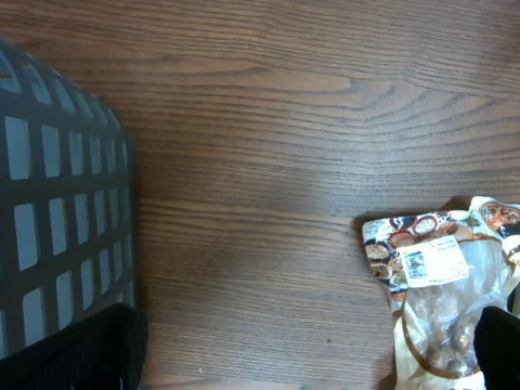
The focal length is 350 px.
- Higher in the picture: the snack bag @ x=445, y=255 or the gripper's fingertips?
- the snack bag @ x=445, y=255
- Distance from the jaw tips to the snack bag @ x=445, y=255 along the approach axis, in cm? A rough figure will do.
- 17 centimetres
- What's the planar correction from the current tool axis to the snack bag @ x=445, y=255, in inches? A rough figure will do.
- right by 4 inches; down by 4 inches
